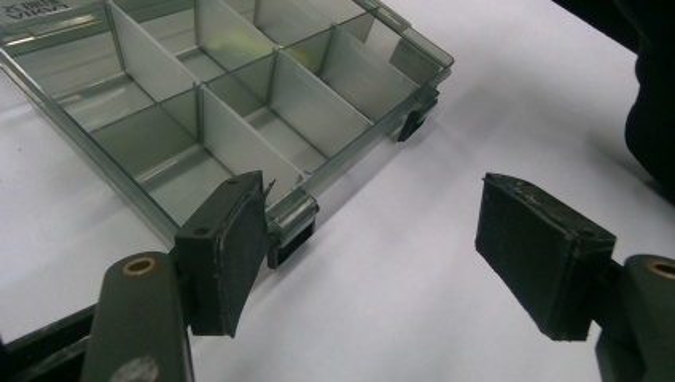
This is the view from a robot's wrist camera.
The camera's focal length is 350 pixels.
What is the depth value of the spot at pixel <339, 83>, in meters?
0.223 m
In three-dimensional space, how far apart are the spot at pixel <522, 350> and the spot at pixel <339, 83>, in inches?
7.2 in
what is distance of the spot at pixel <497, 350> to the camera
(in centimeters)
16.5 cm
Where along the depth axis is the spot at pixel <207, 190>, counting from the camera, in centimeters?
16.6 cm
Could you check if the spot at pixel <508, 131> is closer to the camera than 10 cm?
no
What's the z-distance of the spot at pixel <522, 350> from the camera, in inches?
6.7 in
